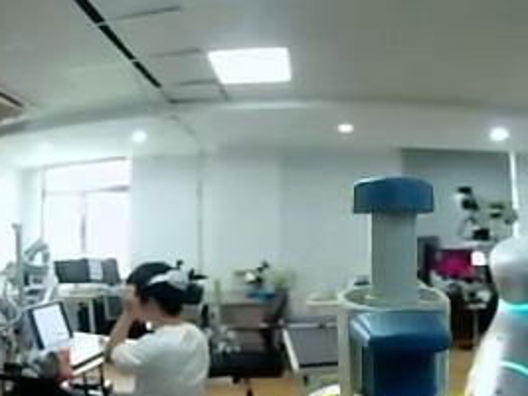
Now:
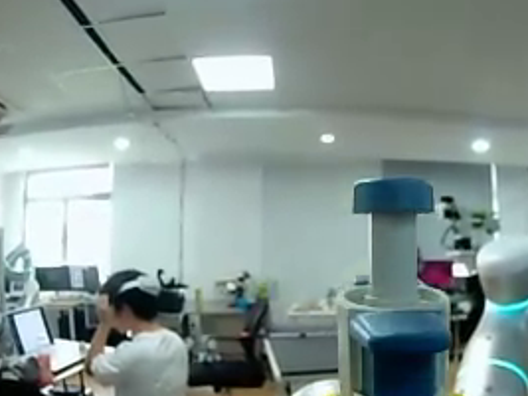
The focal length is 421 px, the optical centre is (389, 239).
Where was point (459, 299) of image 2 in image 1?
[478, 288]
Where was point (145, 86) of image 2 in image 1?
[161, 80]
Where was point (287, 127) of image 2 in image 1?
[305, 118]
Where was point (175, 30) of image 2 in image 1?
[189, 25]
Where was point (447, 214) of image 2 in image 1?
[465, 205]
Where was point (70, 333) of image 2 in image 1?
[89, 326]
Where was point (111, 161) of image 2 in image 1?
[129, 154]
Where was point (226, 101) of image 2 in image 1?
[243, 93]
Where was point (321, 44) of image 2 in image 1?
[337, 36]
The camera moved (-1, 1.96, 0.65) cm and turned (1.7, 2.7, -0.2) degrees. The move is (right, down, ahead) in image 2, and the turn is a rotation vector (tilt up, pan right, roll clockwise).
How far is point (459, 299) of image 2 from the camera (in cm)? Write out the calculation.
Same point in image 1: (478, 288)
Lens distortion: small
Without the rotation = (478, 288) rotated by (-1.7, -2.7, 0.2) degrees = (458, 300)
Disparity in x = 458 − 459 = -1 px, too small to triangulate
Depth by eye ≈ 502.0 cm
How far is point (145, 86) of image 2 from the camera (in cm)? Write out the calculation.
Same point in image 1: (161, 80)
Lens distortion: too large to triangulate
Depth by eye ≈ 284.3 cm
